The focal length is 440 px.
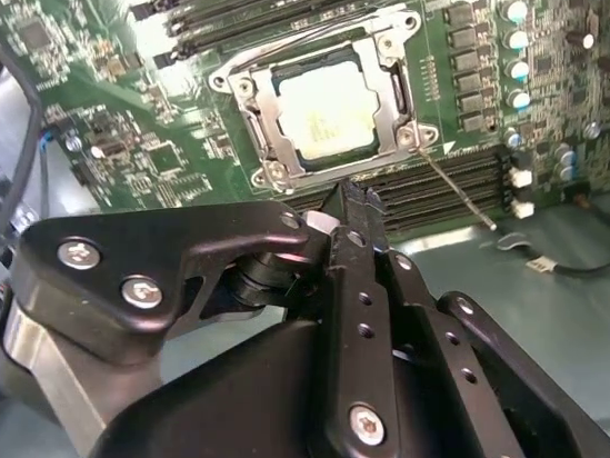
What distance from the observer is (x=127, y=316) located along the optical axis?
6.5cm

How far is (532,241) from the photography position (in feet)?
0.77

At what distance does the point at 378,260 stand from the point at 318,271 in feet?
0.07

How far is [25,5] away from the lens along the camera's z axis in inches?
7.93

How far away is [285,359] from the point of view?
76mm

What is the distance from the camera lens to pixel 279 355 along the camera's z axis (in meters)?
0.08

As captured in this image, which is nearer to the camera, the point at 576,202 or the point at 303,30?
the point at 303,30

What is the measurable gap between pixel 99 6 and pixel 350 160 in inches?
5.39

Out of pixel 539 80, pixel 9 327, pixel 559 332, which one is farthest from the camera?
pixel 539 80

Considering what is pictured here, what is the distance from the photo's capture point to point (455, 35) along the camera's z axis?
196 millimetres

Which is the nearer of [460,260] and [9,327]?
[9,327]

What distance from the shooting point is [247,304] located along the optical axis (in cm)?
10.8

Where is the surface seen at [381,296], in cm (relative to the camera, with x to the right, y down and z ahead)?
(1.7, 1.5, 9.6)

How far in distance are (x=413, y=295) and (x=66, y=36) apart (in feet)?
0.66

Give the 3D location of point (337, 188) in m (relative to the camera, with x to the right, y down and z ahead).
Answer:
(0.011, -0.014, 0.156)

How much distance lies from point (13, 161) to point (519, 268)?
28.9 centimetres

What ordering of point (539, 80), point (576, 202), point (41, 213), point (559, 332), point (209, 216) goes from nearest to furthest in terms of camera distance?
point (209, 216), point (559, 332), point (539, 80), point (576, 202), point (41, 213)

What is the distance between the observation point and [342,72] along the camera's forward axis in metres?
0.20

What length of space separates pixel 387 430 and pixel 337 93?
0.17 metres

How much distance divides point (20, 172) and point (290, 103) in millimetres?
127

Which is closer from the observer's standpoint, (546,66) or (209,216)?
(209,216)

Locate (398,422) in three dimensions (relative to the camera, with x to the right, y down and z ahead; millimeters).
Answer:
(14, 29, 64)

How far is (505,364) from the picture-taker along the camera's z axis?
0.321ft
